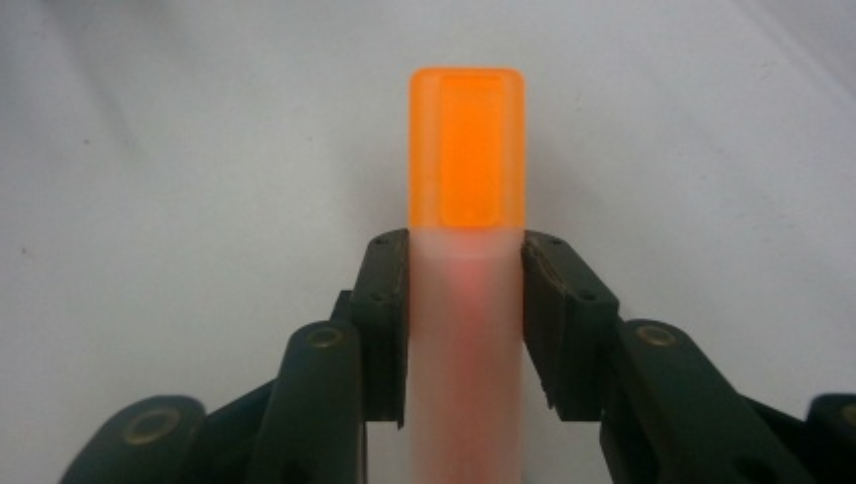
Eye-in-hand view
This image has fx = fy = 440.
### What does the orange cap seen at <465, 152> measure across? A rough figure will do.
The orange cap seen at <465, 152> has a width of 2 cm.

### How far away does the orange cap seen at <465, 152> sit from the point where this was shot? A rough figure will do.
The orange cap seen at <465, 152> sits 8 cm from the camera.

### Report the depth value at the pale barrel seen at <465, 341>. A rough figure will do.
Measured from the camera, the pale barrel seen at <465, 341> is 9 cm away.

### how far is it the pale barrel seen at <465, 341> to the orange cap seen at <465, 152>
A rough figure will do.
Straight-line distance, the pale barrel seen at <465, 341> to the orange cap seen at <465, 152>: 4 cm.

